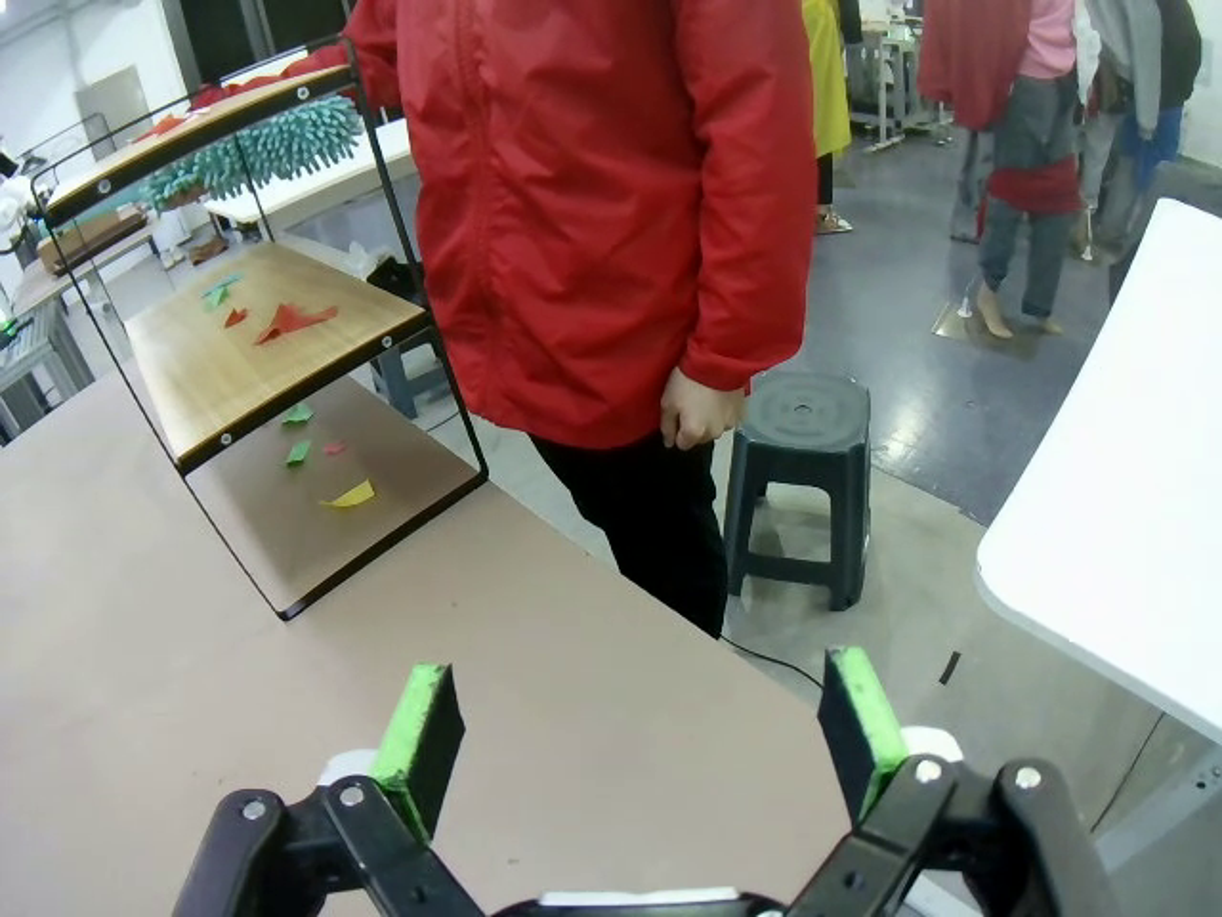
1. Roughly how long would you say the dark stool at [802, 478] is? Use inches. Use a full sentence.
The actual length of the dark stool at [802, 478] is close to 17 in.
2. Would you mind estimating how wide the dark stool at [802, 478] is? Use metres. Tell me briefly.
The width of the dark stool at [802, 478] is 0.28 m.
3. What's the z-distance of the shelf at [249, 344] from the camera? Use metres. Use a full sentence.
In camera coordinates, the shelf at [249, 344] has a depth of 0.49 m.
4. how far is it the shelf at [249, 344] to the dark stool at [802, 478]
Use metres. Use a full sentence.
The dark stool at [802, 478] lies at a distance from the shelf at [249, 344] of about 1.04 m.
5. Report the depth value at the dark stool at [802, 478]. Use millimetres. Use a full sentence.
The camera sees the dark stool at [802, 478] at a depth of 1286 mm.
